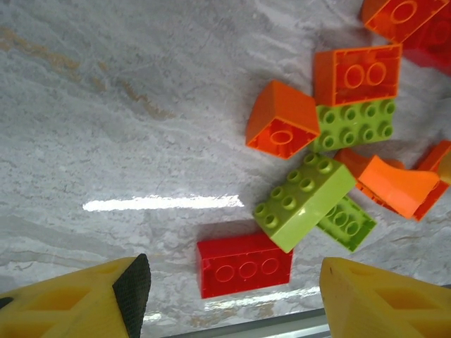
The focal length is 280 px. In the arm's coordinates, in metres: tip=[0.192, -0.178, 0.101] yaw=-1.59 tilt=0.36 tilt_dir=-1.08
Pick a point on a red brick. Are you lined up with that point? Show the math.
Red brick: at (244, 265)
Going straight down, the gripper lands at: (188, 187)
Error right in the picture: about 0.032 m
Error up in the picture: about -0.052 m
Picture right, in the arm's axes = (cos(yaw), sin(yaw)) = (cos(-1.59), sin(-1.59)) = (-0.019, -1.000)
Picture up, in the arm's axes = (-sin(yaw), cos(yaw)) = (1.000, -0.019)
Move = error right * picture right + error up * picture up = 0.032 * (-0.019, -1.000) + (-0.052) * (1.000, -0.019) = (-0.053, -0.031) m
Target = tip + move = (0.192, -0.178) + (-0.053, -0.031) = (0.139, -0.209) m
Distance to move = sqrt((-0.053)^2 + (-0.031)^2) = 0.061 m
Lined up (within 0.02 m)? 0.061 >= 0.02, so no
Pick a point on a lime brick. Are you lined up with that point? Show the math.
Lime brick: at (304, 201)
Going straight down, the gripper lands at: (188, 187)
Error right in the picture: about 0.066 m
Error up in the picture: about -0.006 m
Picture right, in the arm's axes = (cos(yaw), sin(yaw)) = (cos(-1.59), sin(-1.59)) = (-0.019, -1.000)
Picture up, in the arm's axes = (-sin(yaw), cos(yaw)) = (1.000, -0.019)
Move = error right * picture right + error up * picture up = 0.066 * (-0.019, -1.000) + (-0.006) * (1.000, -0.019) = (-0.007, -0.066) m
Target = tip + move = (0.192, -0.178) + (-0.007, -0.066) = (0.185, -0.244) m
Distance to move = sqrt((-0.007)^2 + (-0.066)^2) = 0.066 m
Lined up (within 0.02 m)? 0.066 >= 0.02, so no
